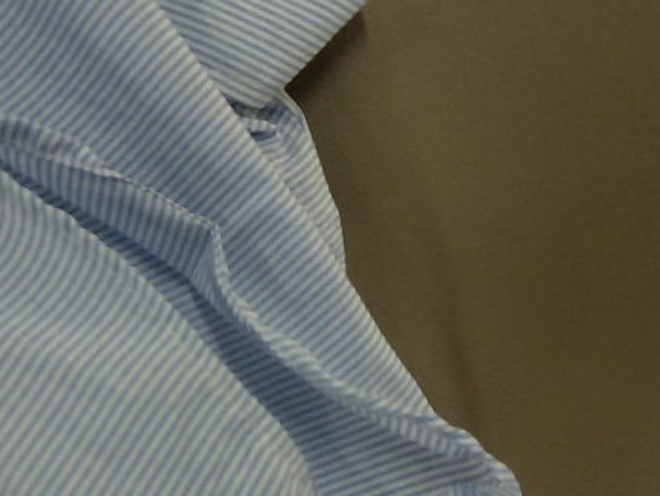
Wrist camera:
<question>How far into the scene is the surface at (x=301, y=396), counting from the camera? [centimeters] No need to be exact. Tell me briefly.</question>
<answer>The distance between the lens and the surface at (x=301, y=396) is 19 cm.</answer>
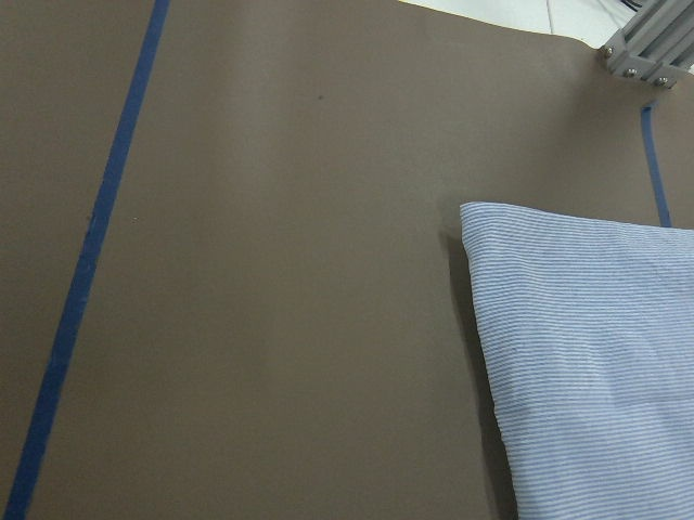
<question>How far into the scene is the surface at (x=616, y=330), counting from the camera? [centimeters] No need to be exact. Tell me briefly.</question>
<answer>The distance between the lens and the surface at (x=616, y=330) is 34 cm.</answer>
